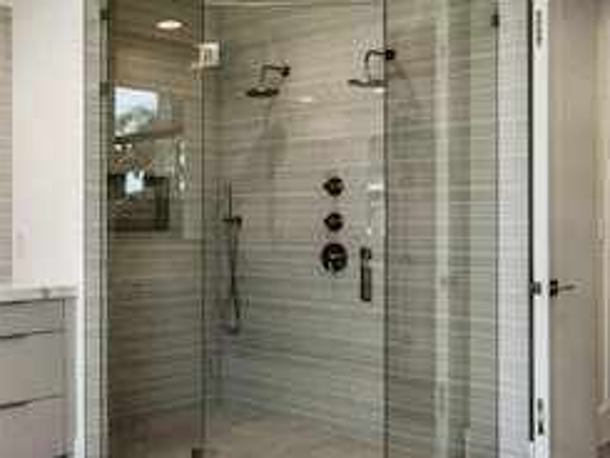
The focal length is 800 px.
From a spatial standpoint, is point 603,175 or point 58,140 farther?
point 603,175

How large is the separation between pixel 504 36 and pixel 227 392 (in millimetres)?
2123

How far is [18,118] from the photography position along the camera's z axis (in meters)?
3.80

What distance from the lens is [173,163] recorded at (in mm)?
3700

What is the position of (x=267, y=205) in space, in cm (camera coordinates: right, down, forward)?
(-20, -11, 391)

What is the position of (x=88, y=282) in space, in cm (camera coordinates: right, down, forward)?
(-100, 25, 358)

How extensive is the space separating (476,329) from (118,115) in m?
1.99

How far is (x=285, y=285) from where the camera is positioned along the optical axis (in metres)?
3.93

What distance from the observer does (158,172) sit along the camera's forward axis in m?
3.71

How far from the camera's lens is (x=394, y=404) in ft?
12.5

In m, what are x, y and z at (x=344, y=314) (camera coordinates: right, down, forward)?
(0.16, 0.41, 3.92)

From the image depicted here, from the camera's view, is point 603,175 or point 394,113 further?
point 603,175

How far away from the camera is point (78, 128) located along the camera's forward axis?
11.6ft

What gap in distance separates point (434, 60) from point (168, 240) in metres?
1.49

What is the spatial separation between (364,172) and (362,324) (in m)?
0.71

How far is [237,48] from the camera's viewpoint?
369 centimetres

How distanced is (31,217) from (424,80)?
1.96 meters

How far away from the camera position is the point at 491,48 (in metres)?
4.13

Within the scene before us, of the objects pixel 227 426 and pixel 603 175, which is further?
pixel 603 175

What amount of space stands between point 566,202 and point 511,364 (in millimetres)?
794

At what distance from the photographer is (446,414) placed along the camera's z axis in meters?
4.02
